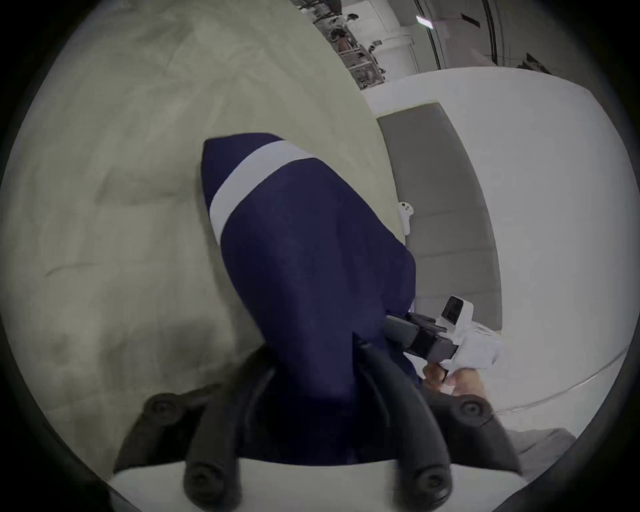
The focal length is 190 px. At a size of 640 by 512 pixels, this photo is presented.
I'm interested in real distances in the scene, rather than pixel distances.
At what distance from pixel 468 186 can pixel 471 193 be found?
0.113 ft

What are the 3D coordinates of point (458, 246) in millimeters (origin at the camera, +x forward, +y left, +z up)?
(597, -525, 38)

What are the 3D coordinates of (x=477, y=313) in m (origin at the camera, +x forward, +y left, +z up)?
(0.528, -0.588, -0.211)

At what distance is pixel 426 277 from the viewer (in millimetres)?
653

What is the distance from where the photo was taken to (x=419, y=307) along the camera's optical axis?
0.654m

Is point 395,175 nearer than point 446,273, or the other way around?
point 446,273

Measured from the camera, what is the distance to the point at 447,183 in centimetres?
63.2

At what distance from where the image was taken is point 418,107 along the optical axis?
2.341 feet

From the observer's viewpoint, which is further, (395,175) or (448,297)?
(395,175)

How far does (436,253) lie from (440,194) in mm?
246

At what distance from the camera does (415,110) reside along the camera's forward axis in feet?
2.377

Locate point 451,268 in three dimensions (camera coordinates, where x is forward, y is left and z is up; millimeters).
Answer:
(606, -494, -46)

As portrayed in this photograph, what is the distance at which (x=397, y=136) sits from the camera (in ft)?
2.512

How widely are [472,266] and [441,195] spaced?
30.7 cm

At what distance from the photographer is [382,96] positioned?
0.929 m

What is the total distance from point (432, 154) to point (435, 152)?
0.76 inches

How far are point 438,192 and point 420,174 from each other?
115 mm

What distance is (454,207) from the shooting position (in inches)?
24.12

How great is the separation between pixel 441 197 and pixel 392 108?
61.8 cm

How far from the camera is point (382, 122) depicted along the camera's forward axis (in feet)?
2.676
